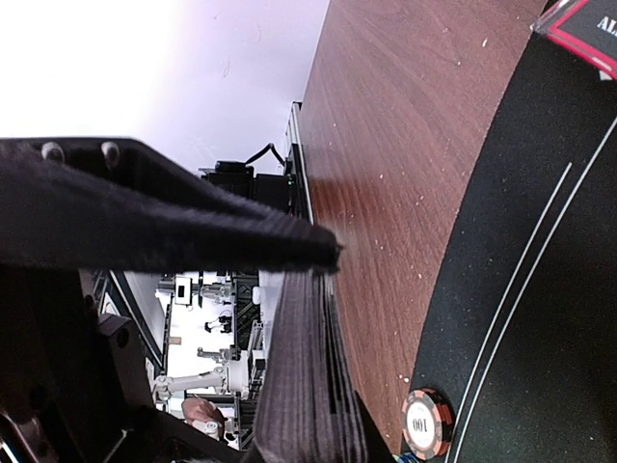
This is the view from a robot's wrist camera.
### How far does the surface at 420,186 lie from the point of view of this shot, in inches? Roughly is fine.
7 in

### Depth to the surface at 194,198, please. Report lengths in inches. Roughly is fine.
3 in

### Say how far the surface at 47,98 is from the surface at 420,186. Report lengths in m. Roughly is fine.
0.75 m

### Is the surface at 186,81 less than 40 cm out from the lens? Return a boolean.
false

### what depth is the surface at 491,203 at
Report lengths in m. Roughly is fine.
0.13 m

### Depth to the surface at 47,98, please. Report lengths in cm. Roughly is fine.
50 cm

